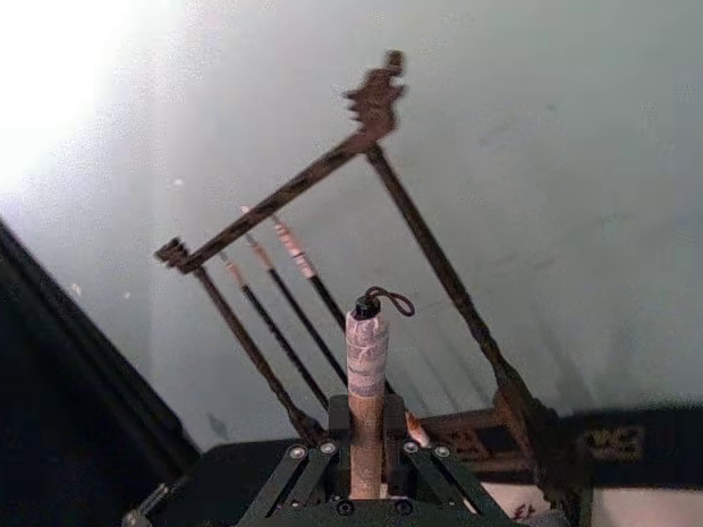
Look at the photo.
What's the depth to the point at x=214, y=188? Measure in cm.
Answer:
Around 57.3 centimeters.
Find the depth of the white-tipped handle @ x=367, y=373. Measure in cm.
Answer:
Approximately 14.1 centimeters.
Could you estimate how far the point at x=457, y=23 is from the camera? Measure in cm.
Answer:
Somewhere near 33.9 centimeters.
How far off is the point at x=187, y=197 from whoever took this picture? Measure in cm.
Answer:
It's 61.1 centimeters away.
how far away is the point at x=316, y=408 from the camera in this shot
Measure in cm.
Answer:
Depth: 70.1 centimeters.
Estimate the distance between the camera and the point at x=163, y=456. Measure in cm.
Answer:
Roughly 99.9 centimeters.
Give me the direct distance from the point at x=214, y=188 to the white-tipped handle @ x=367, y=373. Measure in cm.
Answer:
I get 48.6 centimeters.
